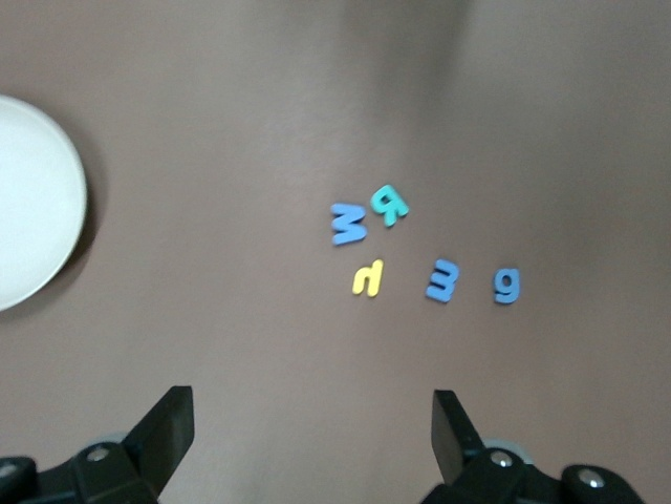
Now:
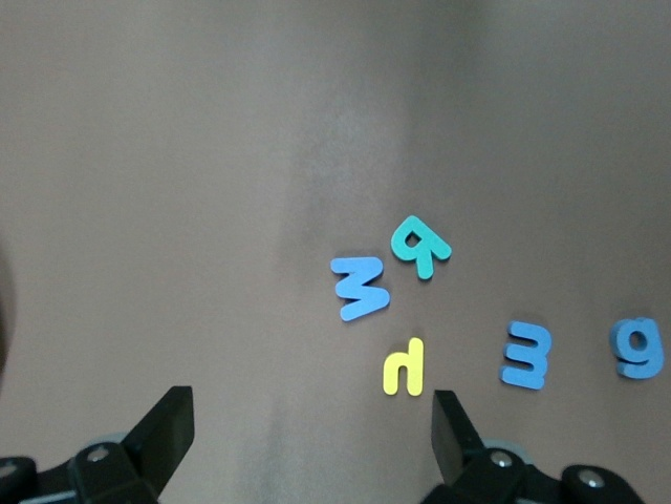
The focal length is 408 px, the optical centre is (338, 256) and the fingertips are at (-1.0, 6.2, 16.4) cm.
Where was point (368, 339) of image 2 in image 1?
[348, 258]
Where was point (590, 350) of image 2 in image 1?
[480, 282]
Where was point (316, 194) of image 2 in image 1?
[327, 162]
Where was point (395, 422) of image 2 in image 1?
[357, 313]
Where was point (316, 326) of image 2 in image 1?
[315, 245]
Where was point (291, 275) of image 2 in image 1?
[304, 211]
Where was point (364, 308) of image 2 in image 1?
[348, 237]
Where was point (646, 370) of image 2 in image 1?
[508, 298]
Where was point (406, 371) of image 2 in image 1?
[369, 280]
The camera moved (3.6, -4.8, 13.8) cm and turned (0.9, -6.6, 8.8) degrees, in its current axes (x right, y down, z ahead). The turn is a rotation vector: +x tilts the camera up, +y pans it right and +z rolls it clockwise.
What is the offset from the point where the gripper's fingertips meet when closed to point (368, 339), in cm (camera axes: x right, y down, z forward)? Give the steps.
Same point in image 1: (348, 258)
Lens distortion: small
Without the rotation = (348, 258) rotated by (-0.9, 6.6, -8.8) degrees = (396, 259)
Shift in y = 259 - 339 = -80 px
Pixels from centre = 259 - 256 = 3 px
Depth = (focal length × move down - pixels from centre × move ahead) / shift = (408 × (-4.8) - 3 × 13.8) / (-80) = (-1958.4 - 41.4) / (-80) = -1999.8 / (-80) = 25.0 cm
Right of the camera = (x - centre x) × depth / focal length = (368 - 338) × 25.0 / 408 = 1.8 cm
Down from the camera = (y - centre y) × depth / focal length = (339 - 256) × 25.0 / 408 = 5.1 cm
Offset = (right, down, depth) - fingertips = (1.8, 5.1, 25.0) - (-1.0, 6.2, 16.4) = (2.8, -1.1, 8.6) cm
Would the fingertips close on that exact spot? no
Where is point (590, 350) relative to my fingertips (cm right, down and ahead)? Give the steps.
Same point in image 1: (480, 282)
Lens distortion: small
Without the rotation = (480, 282) rotated by (-0.9, 6.6, -8.8) degrees = (538, 263)
Shift in y = 263 - 350 = -87 px
Pixels from centre = 263 - 256 = 7 px
Depth = (focal length × move down - pixels from centre × move ahead) / shift = (408 × (-4.8) - 7 × 13.8) / (-87) = (-1958.4 - 96.6) / (-87) = -2055 / (-87) = 23.6 cm
Right of the camera ≈ 14.7 cm
Down from the camera ≈ 5.5 cm
Offset = (right, down, depth) - fingertips = (14.7, 5.5, 23.6) - (-1.0, 6.2, 16.4) = (15.7, -0.7, 7.2) cm
Would the fingertips close on that exact spot? no
